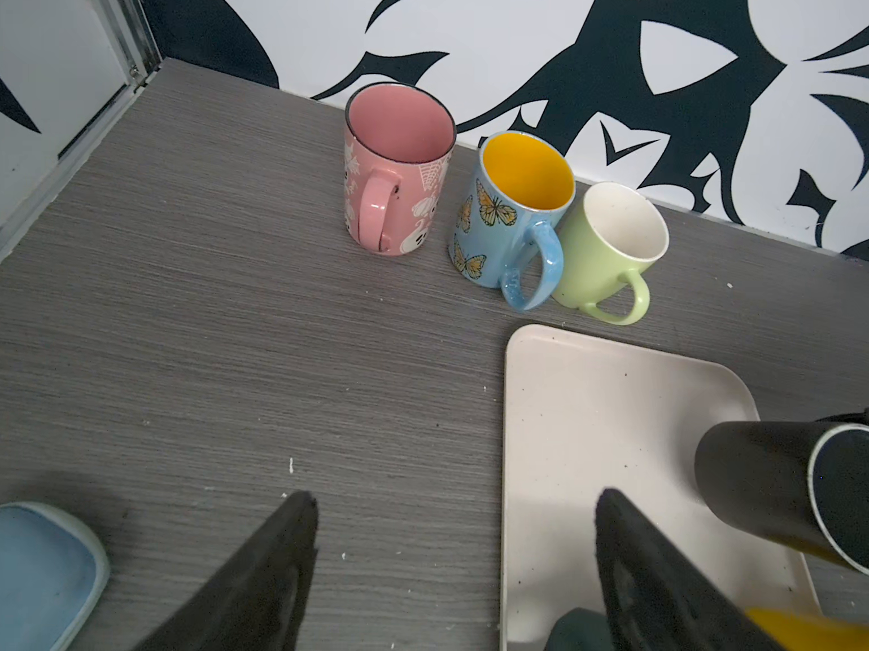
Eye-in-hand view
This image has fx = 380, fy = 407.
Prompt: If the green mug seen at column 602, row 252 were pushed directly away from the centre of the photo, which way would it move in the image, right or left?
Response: Right

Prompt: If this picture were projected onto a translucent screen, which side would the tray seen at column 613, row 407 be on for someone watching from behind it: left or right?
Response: Left

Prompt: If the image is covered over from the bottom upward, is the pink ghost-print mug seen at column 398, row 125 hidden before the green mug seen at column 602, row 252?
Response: No

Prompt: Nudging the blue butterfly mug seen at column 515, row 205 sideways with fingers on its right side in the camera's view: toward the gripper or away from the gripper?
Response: Toward the gripper

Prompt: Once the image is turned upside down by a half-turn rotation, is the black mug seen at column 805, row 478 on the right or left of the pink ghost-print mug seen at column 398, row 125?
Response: Left

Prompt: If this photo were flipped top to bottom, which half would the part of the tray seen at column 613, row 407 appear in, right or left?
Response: Right

